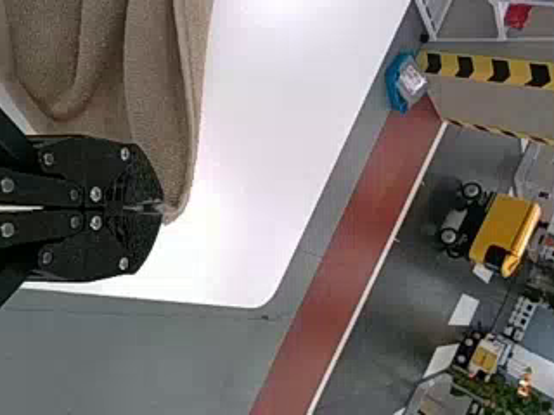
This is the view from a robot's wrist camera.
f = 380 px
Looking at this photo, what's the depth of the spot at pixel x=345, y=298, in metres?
2.766 m
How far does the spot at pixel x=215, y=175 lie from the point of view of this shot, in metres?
0.439 m
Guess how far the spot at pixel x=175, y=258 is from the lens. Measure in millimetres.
440 mm
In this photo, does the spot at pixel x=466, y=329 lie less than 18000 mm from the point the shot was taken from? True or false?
True
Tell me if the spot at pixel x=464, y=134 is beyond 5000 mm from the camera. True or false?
False
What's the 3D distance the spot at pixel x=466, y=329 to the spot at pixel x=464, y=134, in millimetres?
5665 mm
